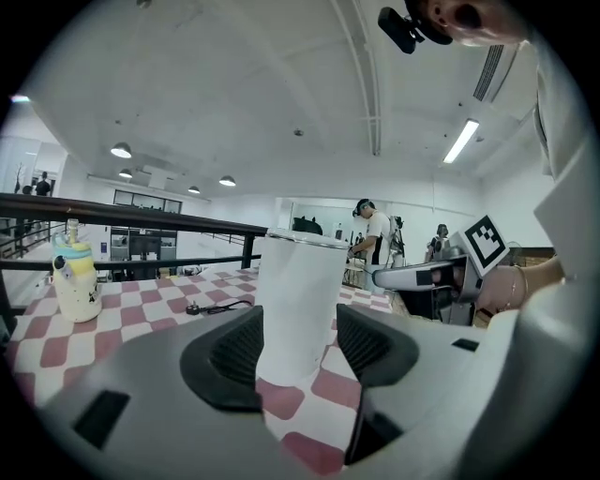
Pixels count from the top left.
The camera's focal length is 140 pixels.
### Please tell me the depth of the kettle at pixel column 300, row 300 as seen from the camera. Give it in metres. Leave out the unit.
0.17

### For the spot at pixel column 265, row 110 and the spot at pixel column 352, row 269, which is farther from the camera?
spot at pixel column 265, row 110

### Estimate depth: the spot at pixel column 199, row 253. Give it in metres. Leave out the unit.
6.54

### Give me the range from the camera to the spot at pixel column 372, row 145. Give it in metres. Leave out the unit.
2.83

### Give an estimate of the distance between the kettle at pixel column 300, row 300 and the spot at pixel column 374, row 212. Give it in metres. Leave out the unit.
1.62

### Work out whether the spot at pixel column 399, row 140 or the spot at pixel column 240, row 177 is the more distant one.
spot at pixel column 240, row 177

### How far is the spot at pixel column 374, row 212 from where the picture was taken? Give it in metres. Leave out the unit.
1.50

